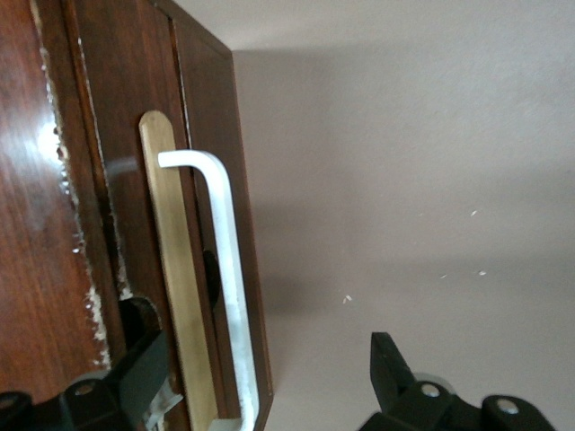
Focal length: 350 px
**Question:** Give a pixel on the handle, and its distance along the optical axis in millimetres. Answer "None" if you can't see it.
**Answer:** (234, 298), 179 mm

**Question:** Taking depth into account, what's the distance between the surface at (200, 409) and the surface at (375, 128)?
**Answer:** ~247 mm.

